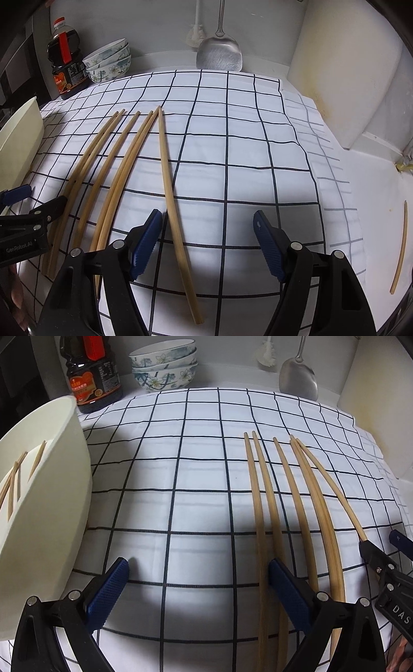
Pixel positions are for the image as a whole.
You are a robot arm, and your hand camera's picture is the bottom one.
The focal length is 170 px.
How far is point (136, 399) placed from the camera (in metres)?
0.230

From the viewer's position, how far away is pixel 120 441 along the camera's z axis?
186mm

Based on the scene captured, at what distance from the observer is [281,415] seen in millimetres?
224

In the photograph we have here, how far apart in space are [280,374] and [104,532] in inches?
14.85

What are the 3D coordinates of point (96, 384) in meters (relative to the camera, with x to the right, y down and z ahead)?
(-0.191, -0.215, 0.205)

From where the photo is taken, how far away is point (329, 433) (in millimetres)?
221

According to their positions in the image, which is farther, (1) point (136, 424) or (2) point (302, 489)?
(1) point (136, 424)

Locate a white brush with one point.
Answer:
[266, 352]

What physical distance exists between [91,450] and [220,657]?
251mm

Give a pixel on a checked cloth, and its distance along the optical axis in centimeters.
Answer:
(193, 474), 15.7 centimeters

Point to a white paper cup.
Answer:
[43,520]

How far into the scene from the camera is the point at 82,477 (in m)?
0.107

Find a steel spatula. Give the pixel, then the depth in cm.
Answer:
(298, 377), 22.8 cm

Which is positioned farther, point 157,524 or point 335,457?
point 335,457

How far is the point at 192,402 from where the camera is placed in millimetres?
222

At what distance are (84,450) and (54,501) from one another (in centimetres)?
6.1

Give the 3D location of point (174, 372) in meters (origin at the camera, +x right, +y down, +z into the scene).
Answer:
(-0.047, -0.206, 0.213)

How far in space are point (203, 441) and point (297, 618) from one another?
181 millimetres

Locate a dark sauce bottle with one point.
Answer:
(91, 369)

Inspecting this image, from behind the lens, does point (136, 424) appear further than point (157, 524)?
Yes

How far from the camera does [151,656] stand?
0.075 m

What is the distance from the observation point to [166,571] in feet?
0.361
